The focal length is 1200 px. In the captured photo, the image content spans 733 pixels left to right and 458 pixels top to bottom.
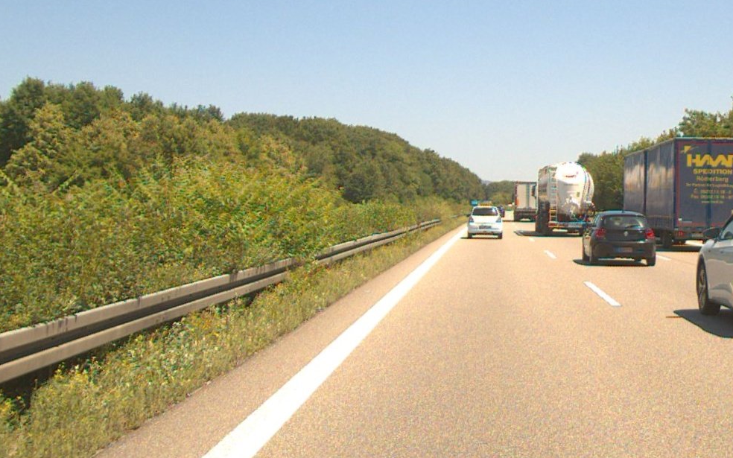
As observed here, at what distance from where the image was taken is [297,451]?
767cm

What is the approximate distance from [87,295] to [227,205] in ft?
21.6

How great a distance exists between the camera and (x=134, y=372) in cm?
944

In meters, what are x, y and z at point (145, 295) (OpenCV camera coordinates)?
(-1.91, 0.55, 10.86)

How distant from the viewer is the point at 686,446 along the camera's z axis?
7.67 m

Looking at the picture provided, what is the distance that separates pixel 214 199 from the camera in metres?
15.9

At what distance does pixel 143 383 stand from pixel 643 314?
32.3 ft

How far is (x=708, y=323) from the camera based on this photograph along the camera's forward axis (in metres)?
15.7

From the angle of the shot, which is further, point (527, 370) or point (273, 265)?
point (273, 265)

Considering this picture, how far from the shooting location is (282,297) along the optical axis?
16595mm

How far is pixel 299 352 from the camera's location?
41.9 ft

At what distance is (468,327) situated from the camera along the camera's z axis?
15.2 meters

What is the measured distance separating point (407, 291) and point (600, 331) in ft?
23.0

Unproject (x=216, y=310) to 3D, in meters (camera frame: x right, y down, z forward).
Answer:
(-1.51, 0.79, 12.59)

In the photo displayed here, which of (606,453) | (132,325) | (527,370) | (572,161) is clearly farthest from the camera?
(572,161)

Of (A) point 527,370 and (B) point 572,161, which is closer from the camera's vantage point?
(A) point 527,370

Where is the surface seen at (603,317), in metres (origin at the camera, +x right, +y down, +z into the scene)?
(3.26, 1.18, 16.42)

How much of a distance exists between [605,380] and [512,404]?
1.56 m

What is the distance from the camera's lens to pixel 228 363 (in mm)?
11424

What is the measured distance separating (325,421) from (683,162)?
115 ft

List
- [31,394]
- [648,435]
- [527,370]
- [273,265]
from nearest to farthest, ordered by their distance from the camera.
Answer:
1. [648,435]
2. [31,394]
3. [527,370]
4. [273,265]

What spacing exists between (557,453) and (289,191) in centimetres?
1343

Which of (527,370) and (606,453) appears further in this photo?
(527,370)
